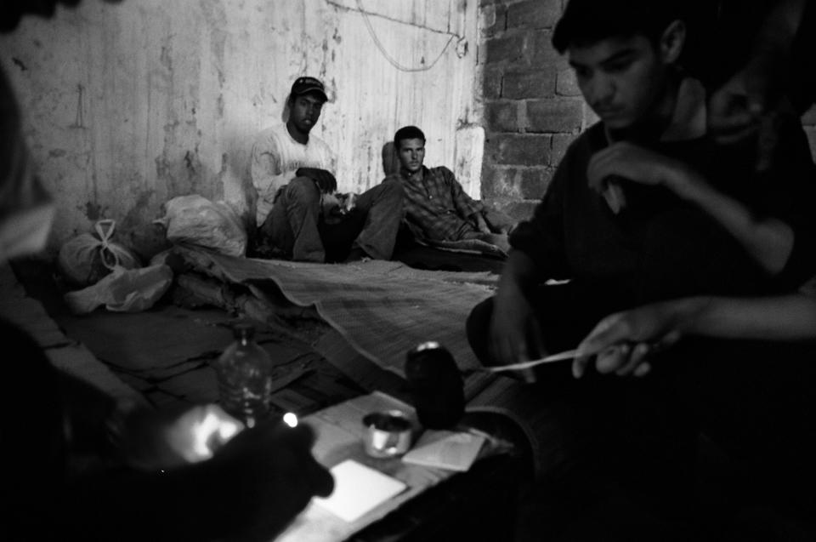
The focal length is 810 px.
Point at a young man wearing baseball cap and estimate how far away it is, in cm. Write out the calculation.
Location: (308, 187)
Edges: (274, 126), (356, 259)
Apparent size = sqrt((356 - 274)**2 + (259 - 126)**2) = 156 px
Real size ~ 68.2 cm
Distance from the camera = focal length * real size / apparent size = 810 * 68.2 / 156 = 354.1 cm
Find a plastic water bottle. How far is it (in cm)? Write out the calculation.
Location: (245, 377)
Edges: (241, 323), (248, 426)
Apparent size = sqrt((248 - 241)**2 + (426 - 323)**2) = 103 px
Real size ~ 21.6 cm
Distance from the camera = focal length * real size / apparent size = 810 * 21.6 / 103 = 169.9 cm
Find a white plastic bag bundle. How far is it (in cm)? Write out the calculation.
Location: (123, 290)
Edges: (67, 304), (172, 278)
Apparent size = sqrt((172 - 67)**2 + (304 - 278)**2) = 108 px
Real size ~ 37.4 cm
Distance from the camera = focal length * real size / apparent size = 810 * 37.4 / 108 = 280.5 cm
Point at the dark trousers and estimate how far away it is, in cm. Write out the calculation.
Location: (339, 236)
Edges: (261, 226), (400, 219)
Apparent size = sqrt((400 - 261)**2 + (226 - 219)**2) = 139 px
Real size ~ 59.2 cm
Distance from the camera = focal length * real size / apparent size = 810 * 59.2 / 139 = 345.0 cm
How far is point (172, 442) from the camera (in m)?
1.337
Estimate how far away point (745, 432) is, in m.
1.511
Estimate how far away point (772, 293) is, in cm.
153.5
